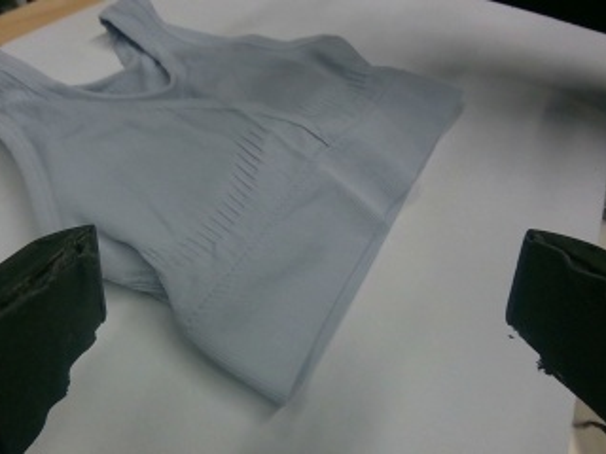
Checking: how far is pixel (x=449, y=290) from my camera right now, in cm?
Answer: 24.5
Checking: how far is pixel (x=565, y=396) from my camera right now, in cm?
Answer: 21.4
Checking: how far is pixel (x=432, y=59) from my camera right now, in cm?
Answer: 40.9
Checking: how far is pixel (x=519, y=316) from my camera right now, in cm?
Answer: 8.8
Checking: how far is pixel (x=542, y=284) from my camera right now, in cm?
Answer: 8.3
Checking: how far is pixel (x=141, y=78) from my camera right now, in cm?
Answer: 32.4
